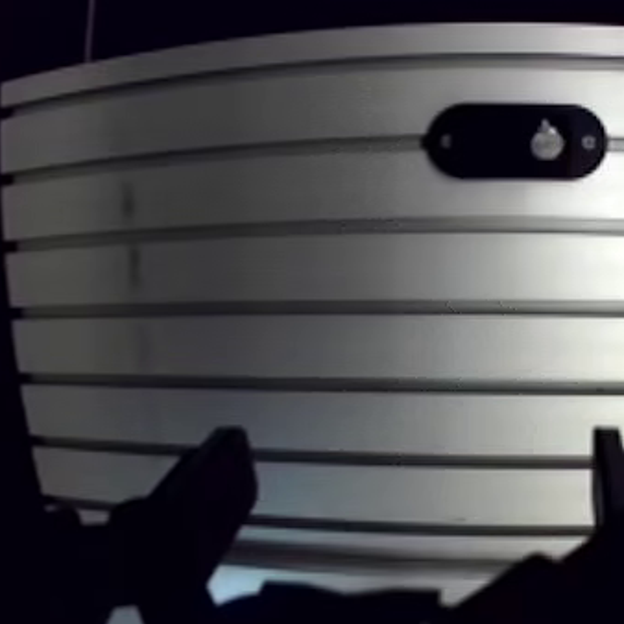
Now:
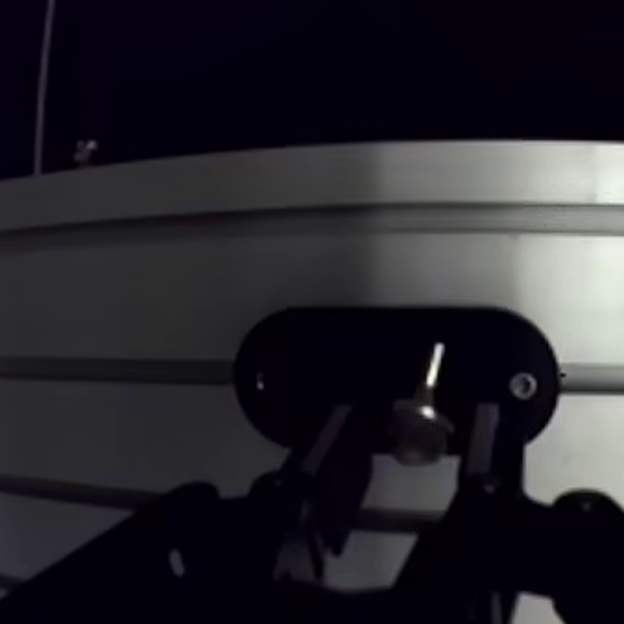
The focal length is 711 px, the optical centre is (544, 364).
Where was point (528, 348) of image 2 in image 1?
[592, 124]
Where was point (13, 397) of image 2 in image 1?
[250, 171]
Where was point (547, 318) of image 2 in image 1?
[598, 112]
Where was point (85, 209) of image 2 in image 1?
[321, 53]
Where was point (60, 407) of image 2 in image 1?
[289, 173]
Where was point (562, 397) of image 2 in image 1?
[606, 153]
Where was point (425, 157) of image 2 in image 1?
[534, 30]
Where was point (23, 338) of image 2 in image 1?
[264, 132]
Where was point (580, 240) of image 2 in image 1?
[615, 73]
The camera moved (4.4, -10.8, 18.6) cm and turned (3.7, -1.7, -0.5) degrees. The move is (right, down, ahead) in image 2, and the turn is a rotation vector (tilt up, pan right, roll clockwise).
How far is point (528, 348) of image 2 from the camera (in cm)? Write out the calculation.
Match in image 1: (592, 124)
Lens distortion: too large to triangulate
Estimated depth ≈ 21.1 cm
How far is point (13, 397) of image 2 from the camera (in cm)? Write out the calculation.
Match in image 1: (250, 171)
Lens distortion: too large to triangulate
Estimated depth ≈ 22.3 cm
